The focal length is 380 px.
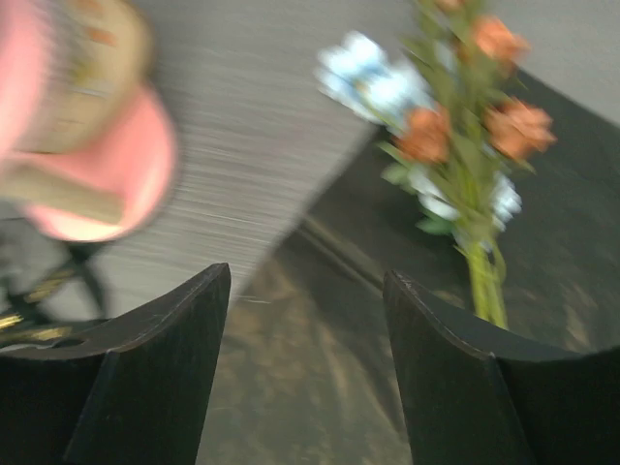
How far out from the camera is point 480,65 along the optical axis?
28.8 centimetres

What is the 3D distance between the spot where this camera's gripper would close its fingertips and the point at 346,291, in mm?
225

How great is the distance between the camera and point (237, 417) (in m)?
0.366

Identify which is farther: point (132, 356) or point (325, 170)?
point (325, 170)

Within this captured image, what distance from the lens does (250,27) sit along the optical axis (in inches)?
16.99

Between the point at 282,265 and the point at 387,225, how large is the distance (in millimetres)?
111

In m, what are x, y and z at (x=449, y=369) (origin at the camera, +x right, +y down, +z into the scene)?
(0.029, 0.029, 0.080)

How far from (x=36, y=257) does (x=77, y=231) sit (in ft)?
0.266

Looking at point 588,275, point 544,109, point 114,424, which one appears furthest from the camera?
point 544,109

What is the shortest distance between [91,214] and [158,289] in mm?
102

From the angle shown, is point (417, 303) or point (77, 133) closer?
point (417, 303)

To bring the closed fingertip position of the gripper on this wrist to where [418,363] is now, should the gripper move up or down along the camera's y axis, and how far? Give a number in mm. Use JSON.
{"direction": "down", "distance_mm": 18}

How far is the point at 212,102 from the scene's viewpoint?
1.387 feet

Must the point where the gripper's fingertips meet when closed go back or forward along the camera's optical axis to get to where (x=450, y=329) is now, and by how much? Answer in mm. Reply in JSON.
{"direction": "back", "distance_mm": 64}

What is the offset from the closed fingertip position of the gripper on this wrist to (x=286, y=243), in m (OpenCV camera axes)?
(-0.023, -0.006, 0.235)

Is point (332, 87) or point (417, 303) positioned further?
point (332, 87)

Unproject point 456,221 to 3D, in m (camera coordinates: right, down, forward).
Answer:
(0.129, -0.010, 0.335)

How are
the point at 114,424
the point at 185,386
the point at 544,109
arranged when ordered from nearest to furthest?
the point at 114,424
the point at 185,386
the point at 544,109

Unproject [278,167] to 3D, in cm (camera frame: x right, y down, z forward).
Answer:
(-3.5, -6.8, 39.9)

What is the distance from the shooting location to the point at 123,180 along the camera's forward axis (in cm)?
39.2

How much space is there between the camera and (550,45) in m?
0.381

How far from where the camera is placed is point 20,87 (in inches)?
8.98

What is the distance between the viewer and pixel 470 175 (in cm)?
29.5

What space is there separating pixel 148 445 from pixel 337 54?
36.9 centimetres

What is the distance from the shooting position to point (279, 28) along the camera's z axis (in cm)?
42.6

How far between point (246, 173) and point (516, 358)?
0.368m

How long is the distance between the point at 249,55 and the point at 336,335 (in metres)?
0.319
